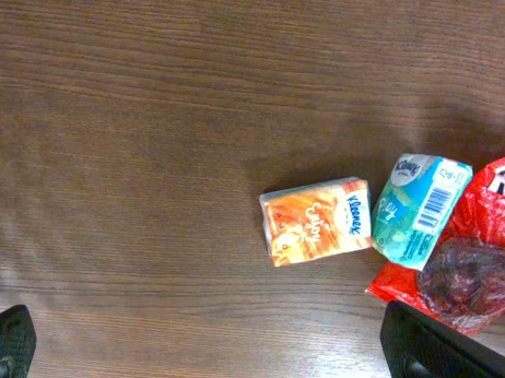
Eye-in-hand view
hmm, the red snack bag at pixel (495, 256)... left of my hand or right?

Right.

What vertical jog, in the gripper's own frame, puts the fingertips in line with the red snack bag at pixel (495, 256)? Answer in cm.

Down 7.7 centimeters.

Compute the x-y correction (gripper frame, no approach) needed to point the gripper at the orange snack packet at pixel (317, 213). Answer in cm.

Right 7.7 centimeters and down 5.1 centimeters.

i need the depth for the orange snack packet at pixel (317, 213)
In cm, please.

25.6 centimeters.

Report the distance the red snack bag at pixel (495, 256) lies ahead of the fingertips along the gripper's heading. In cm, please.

13.8 centimeters.

